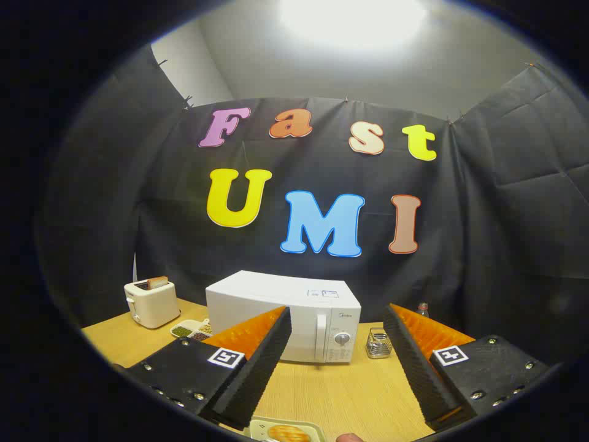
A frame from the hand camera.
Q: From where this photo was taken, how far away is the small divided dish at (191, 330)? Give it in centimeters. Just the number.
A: 53.7
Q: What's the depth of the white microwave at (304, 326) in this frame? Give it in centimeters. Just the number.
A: 42.1
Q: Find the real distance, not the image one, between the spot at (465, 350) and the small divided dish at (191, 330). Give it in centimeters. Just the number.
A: 76.5
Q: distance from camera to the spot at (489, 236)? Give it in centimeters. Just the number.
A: 51.8
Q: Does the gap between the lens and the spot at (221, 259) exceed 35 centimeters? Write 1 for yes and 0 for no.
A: 1
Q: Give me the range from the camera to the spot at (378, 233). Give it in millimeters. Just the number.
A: 806
